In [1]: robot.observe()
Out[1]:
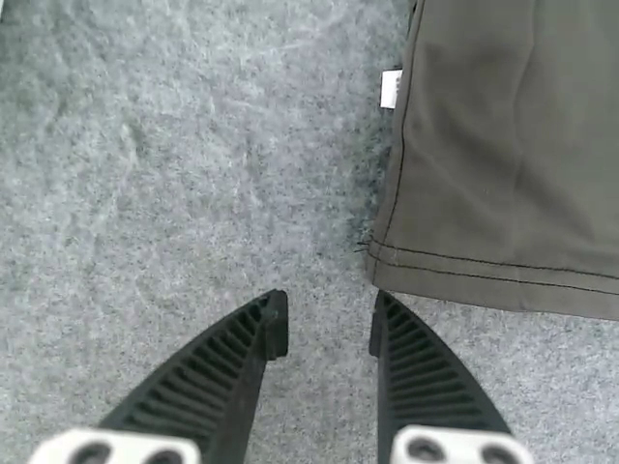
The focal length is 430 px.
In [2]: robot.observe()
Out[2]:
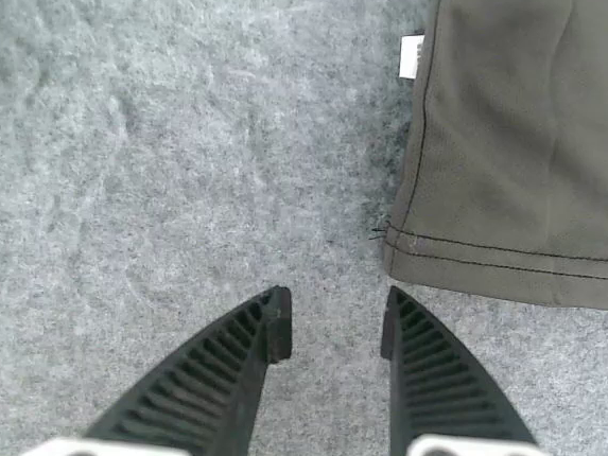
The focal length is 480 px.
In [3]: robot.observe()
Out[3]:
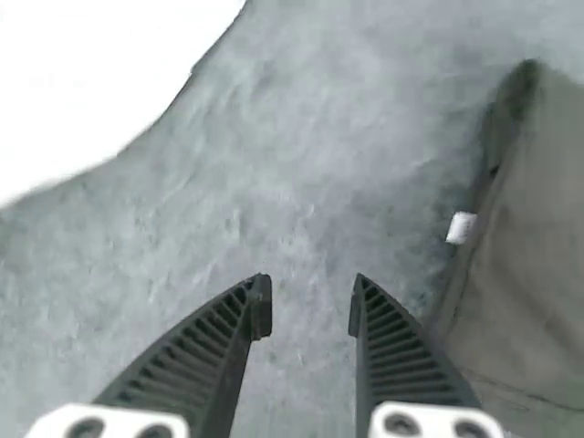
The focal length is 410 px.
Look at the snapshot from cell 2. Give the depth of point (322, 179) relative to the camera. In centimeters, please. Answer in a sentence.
It's 18.7 cm away.
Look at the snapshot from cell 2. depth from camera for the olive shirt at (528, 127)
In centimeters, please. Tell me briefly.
Close to 16.6 cm.
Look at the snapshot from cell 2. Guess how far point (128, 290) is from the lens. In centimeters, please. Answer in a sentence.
Point (128, 290) sits about 19.2 cm away.
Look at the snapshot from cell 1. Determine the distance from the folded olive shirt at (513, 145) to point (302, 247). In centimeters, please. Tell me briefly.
Straight line: 9.6 cm.
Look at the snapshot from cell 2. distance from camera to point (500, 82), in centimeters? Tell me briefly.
16.2 cm.
